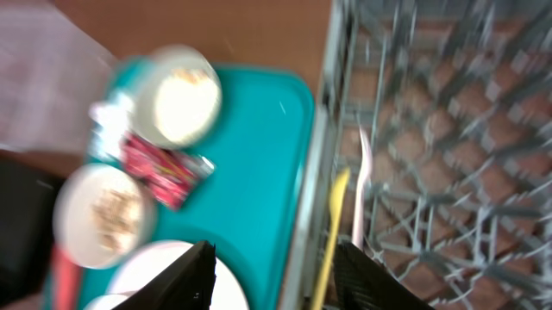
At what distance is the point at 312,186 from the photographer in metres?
0.221

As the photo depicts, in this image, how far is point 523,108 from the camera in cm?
26.9

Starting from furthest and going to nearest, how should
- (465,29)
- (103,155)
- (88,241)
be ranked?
(103,155) → (88,241) → (465,29)

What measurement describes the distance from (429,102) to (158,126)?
325 mm

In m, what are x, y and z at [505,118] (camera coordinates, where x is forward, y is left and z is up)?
(0.271, -0.227, 0.034)

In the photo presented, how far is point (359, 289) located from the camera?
70 millimetres

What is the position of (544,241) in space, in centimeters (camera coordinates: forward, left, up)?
(24.4, -23.8, -7.7)

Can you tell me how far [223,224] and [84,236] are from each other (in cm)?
18.3

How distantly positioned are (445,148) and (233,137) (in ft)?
0.773

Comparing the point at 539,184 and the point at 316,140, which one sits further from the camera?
the point at 539,184

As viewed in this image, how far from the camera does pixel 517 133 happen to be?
266 millimetres

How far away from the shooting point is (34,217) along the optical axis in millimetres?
417

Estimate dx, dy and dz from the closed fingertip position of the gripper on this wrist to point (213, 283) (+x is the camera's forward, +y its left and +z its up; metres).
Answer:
(0.004, 0.021, -0.012)

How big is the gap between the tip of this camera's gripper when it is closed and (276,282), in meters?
0.229

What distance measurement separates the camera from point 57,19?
0.337 meters

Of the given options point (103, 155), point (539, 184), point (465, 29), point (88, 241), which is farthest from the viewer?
point (103, 155)

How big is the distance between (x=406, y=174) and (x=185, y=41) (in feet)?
1.128

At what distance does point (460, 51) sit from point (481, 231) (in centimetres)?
18.2

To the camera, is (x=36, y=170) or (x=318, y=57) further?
(x=36, y=170)

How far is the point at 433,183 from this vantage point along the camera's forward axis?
27.7 centimetres

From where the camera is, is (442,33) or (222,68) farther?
(222,68)

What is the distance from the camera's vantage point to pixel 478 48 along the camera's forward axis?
11.20 inches

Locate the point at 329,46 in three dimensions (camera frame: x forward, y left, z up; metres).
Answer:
(0.237, -0.048, 0.091)

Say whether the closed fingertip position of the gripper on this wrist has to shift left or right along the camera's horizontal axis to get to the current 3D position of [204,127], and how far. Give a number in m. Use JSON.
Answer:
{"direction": "left", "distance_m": 0.081}

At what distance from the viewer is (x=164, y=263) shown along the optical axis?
333mm

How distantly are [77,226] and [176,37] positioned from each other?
0.291m

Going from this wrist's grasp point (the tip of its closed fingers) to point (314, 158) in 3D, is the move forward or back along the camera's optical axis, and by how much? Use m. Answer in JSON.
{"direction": "forward", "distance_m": 0.129}
